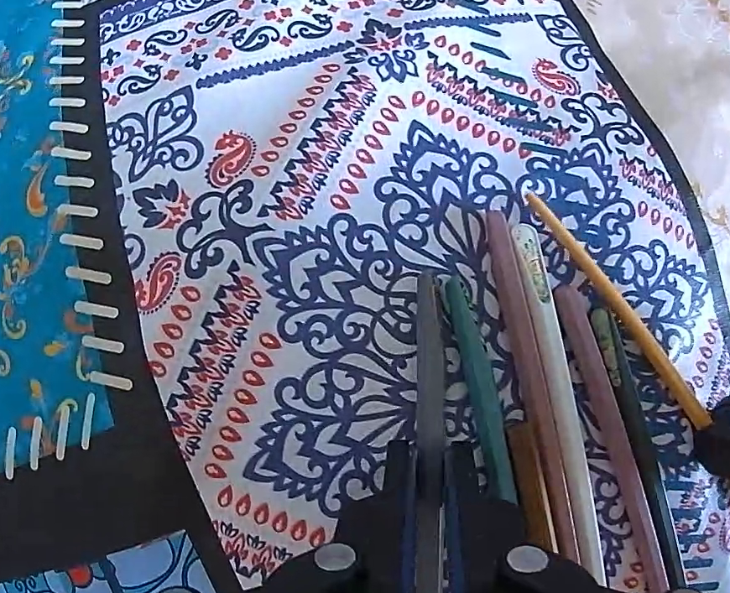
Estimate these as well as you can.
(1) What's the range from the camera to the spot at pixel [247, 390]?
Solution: 12.5 cm
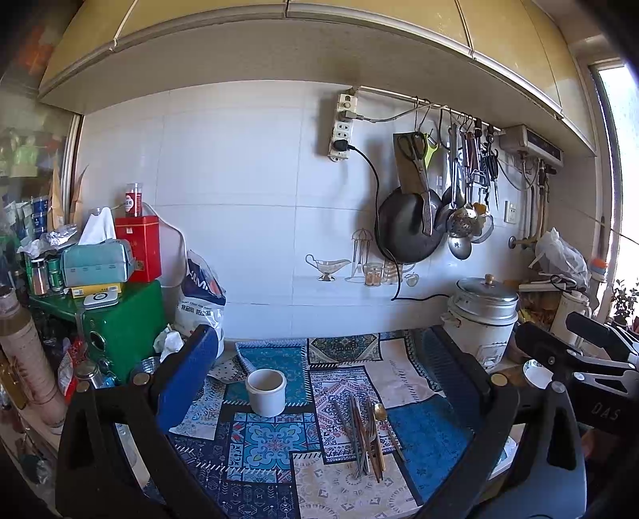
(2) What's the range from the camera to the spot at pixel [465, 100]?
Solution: 52.1 cm
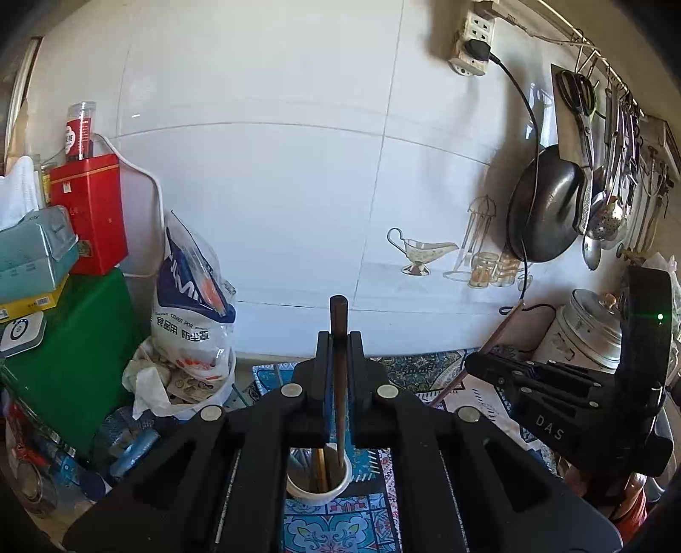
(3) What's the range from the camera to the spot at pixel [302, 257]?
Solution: 40.5 cm
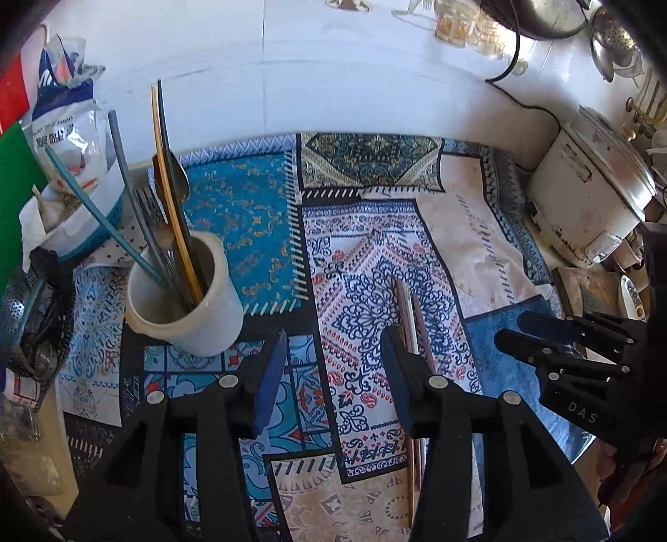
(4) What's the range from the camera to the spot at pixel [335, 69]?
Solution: 25.9 cm
